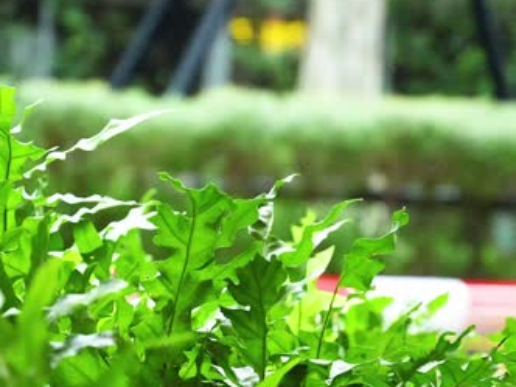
Measure the straight-line distance from the leaf stem seen at <184, 269> to the green leaf seen at <193, 246>. [metres]
0.03 meters
